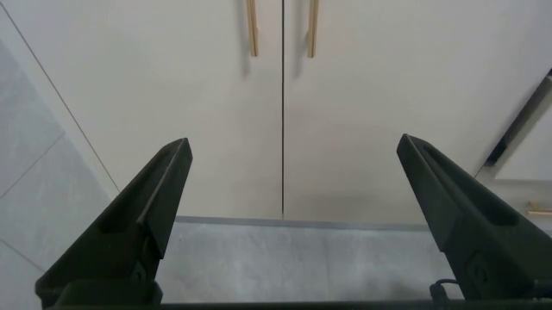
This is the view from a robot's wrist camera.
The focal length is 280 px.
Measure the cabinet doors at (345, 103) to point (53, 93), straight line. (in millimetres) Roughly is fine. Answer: 482 millimeters
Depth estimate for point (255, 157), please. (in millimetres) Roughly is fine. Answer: 531 millimeters
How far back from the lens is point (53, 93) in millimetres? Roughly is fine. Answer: 468 millimeters
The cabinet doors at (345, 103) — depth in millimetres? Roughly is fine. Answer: 445 millimeters
